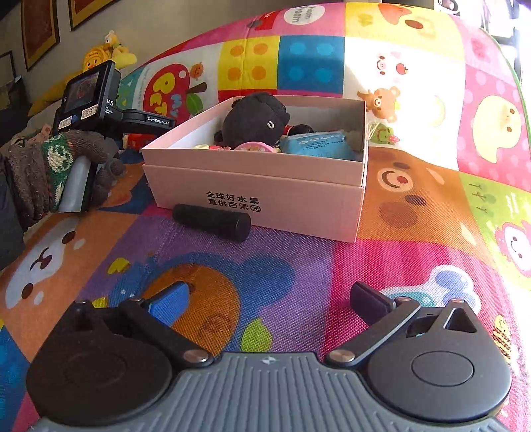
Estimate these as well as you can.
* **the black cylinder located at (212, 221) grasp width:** 2.2 centimeters.
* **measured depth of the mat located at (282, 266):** 17.7 centimeters.
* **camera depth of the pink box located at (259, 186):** 18.1 centimeters.
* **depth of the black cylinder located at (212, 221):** 19.9 centimeters.
